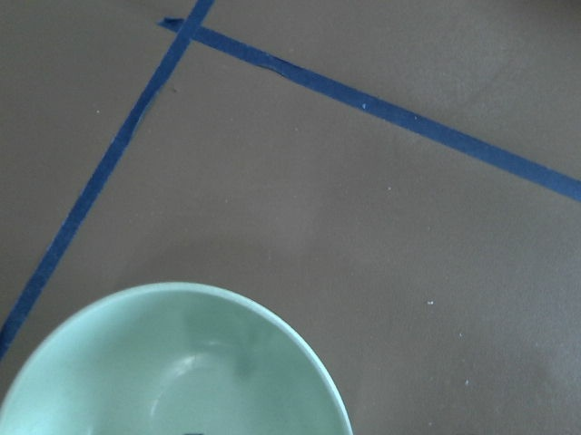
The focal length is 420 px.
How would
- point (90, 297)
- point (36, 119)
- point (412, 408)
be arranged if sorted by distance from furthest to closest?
point (36, 119)
point (90, 297)
point (412, 408)

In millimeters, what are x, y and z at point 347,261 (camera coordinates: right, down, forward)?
(28, 23, 211)

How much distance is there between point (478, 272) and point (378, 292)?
5.0 cm

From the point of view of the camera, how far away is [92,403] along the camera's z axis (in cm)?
18.9

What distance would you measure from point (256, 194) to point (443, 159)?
99 millimetres

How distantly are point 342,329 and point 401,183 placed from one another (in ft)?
0.262

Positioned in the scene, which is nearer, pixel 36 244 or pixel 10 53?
pixel 36 244

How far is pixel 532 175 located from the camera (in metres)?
0.212

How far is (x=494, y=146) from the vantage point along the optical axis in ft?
0.710

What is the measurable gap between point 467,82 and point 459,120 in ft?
0.071

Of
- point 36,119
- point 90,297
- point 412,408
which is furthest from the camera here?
point 36,119

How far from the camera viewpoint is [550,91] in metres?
0.220

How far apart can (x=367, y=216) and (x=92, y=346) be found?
142mm

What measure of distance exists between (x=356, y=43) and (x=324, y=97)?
36 millimetres

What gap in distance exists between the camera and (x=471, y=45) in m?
0.228

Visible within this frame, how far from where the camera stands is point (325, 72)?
0.232 metres

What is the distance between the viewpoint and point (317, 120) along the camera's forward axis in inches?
8.94

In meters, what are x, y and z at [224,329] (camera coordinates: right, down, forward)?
(-0.033, 0.055, 0.204)

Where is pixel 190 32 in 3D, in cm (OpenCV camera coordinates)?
(-5.9, -10.7, 24.4)

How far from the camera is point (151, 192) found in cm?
22.7

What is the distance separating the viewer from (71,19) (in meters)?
0.254

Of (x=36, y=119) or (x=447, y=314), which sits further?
(x=36, y=119)

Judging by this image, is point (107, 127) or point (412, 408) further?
point (107, 127)
